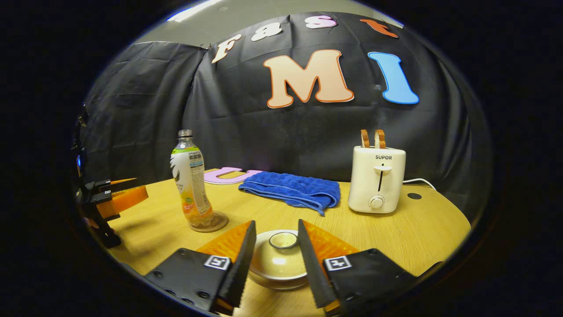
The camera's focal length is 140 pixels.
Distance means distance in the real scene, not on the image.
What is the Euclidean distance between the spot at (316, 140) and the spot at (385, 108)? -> The distance is about 34.8 centimetres.
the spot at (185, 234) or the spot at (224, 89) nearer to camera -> The spot at (185, 234) is nearer.
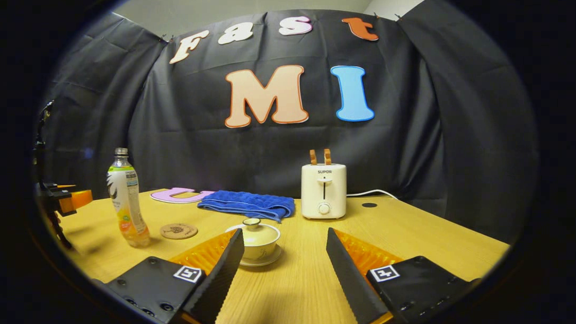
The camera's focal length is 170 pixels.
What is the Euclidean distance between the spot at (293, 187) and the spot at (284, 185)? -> The distance is about 4.3 centimetres.
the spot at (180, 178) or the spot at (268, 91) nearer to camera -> The spot at (268, 91) is nearer.
